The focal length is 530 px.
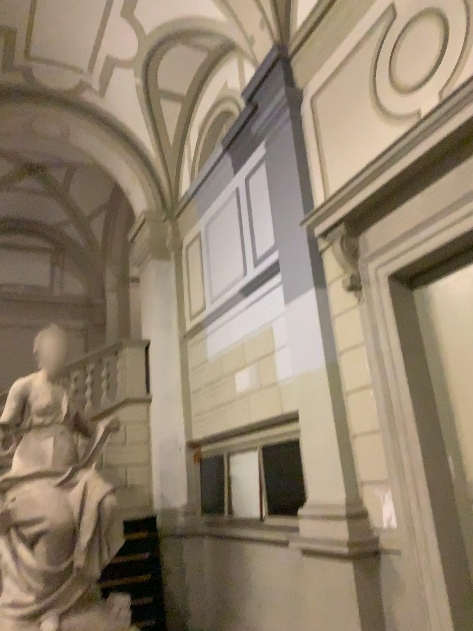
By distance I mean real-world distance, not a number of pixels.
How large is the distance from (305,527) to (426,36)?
4.04 meters

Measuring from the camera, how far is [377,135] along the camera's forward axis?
170 inches

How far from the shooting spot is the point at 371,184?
4102mm

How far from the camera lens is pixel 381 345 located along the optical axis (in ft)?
13.7

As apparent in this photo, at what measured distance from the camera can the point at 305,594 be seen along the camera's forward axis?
4.57 meters

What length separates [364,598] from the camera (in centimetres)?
402

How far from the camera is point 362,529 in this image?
4168mm

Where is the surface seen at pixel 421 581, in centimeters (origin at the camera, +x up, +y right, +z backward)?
(-191, 130, -368)

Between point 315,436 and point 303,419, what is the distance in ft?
0.64

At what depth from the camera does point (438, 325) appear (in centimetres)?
403

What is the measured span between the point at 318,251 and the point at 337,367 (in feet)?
3.63

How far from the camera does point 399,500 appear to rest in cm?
388

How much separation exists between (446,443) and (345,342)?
1.17m

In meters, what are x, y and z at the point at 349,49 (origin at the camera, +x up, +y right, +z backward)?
(2.41, 1.06, -4.90)

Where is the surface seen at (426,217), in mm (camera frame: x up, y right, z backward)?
(672, 1395, -3850)

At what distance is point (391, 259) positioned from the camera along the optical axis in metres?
4.16
